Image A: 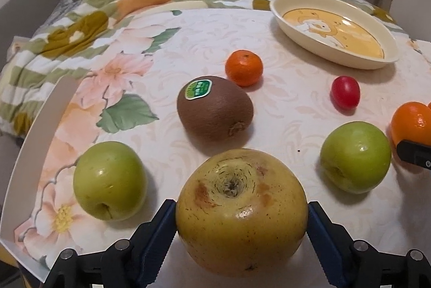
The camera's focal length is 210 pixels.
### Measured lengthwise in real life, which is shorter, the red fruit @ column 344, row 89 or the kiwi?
The red fruit

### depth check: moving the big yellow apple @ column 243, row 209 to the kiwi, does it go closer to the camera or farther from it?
Farther

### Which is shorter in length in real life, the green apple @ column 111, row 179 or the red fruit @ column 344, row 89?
The red fruit

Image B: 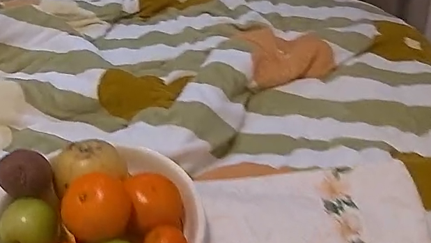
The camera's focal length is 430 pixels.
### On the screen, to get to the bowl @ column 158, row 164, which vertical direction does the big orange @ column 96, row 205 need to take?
Up

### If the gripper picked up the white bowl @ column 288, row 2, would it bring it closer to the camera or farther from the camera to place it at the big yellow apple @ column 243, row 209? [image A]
Closer

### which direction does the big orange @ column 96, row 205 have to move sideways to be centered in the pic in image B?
Right

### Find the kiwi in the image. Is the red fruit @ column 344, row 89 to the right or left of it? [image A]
Right

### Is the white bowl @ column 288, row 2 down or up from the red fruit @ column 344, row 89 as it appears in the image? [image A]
Up

